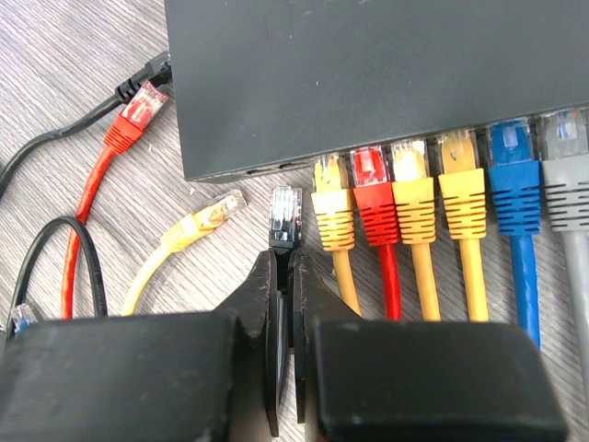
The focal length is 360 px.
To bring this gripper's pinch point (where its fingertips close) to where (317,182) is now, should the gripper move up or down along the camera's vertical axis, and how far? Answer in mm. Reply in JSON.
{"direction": "up", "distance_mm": 32}

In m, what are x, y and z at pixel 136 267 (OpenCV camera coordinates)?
(-0.085, 0.025, 0.191)

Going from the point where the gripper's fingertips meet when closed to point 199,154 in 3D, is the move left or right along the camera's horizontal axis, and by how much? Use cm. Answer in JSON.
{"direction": "left", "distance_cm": 3.5}

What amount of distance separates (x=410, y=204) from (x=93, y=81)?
18.4 centimetres

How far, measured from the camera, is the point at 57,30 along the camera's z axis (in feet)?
0.681

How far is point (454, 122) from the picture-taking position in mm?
106

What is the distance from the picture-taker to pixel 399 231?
0.420ft

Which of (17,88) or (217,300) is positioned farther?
(17,88)

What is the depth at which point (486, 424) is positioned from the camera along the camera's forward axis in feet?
0.094

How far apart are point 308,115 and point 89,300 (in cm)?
17.1

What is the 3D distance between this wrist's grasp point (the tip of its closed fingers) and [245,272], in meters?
0.026

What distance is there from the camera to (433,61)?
107 mm

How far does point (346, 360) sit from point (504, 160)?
98 millimetres

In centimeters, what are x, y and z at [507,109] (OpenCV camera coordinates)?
(5.9, -3.1, 10.0)

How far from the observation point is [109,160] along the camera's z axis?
0.625 feet

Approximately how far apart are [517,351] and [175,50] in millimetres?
154

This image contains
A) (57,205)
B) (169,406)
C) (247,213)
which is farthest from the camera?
(57,205)

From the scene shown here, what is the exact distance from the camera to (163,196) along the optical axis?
0.182 metres

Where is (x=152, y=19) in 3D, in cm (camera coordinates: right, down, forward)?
(-7.2, -10.1, 18.0)

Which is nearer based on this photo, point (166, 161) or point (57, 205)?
point (166, 161)

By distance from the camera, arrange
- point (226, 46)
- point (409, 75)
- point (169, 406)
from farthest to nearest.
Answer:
point (226, 46)
point (409, 75)
point (169, 406)

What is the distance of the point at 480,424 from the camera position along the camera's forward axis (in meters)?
0.029

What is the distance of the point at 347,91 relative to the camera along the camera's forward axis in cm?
11.7

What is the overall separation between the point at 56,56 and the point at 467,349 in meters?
0.259

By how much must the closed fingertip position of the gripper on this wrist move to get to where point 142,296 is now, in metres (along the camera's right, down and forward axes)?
(-0.079, 0.023, 0.041)

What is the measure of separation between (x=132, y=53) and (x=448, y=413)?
8.31 inches

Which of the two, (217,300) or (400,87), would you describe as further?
(217,300)
